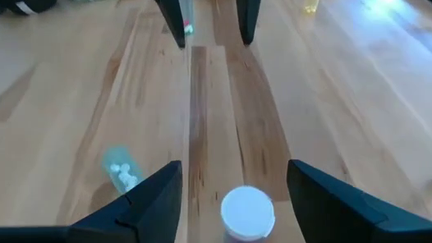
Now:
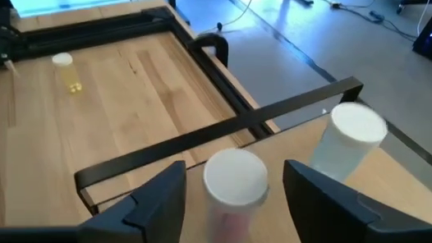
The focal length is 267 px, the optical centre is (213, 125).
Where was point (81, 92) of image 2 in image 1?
[314, 14]
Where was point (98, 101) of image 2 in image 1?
[335, 23]
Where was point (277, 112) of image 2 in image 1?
out of view
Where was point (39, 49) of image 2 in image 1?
out of view
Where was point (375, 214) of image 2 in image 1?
on the gripper
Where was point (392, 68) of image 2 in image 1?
out of view
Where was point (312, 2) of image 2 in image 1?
out of view
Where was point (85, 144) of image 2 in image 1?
[333, 53]
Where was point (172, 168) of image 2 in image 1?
on the gripper
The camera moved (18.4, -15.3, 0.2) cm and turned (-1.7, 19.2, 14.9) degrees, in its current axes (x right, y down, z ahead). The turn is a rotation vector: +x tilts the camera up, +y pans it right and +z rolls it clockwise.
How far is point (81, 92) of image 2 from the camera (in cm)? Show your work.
Match in image 1: (314, 14)
Lens distortion: small
Corrected for the turn = (314, 14) rotated by (1.7, -19.2, -14.9) degrees = (191, 0)
Shift in x = 191 - 81 = 110 px
Pixels from centre = 191 - 213 = -22 px
Depth = (focal length · move right - pixels from centre · move ahead) / shift = (267 · 18.4 - (-22) · 0.2) / 110 = (4912.8 - (-4.4)) / 110 = 4917.2 / 110 = 44.7 cm
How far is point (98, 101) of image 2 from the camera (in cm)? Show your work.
Match in image 1: (335, 23)
Lens distortion: small
Corrected for the turn = (335, 23) rotated by (1.7, -19.2, -14.9) degrees = (211, 6)
Shift in x = 211 - 98 = 113 px
Pixels from centre = 211 - 213 = -2 px
Depth = (focal length · move right - pixels from centre · move ahead) / shift = (267 · 18.4 - (-2) · 0.2) / 113 = (4912.8 - (-0.4)) / 113 = 4913.2 / 113 = 43.5 cm
